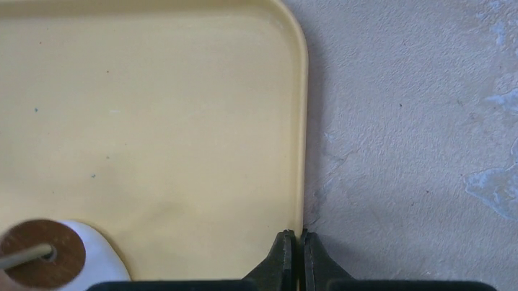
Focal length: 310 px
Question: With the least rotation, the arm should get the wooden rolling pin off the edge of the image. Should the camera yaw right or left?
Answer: right

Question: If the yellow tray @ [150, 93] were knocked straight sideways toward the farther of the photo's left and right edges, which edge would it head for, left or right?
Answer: right

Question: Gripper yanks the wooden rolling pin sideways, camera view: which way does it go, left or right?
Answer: right

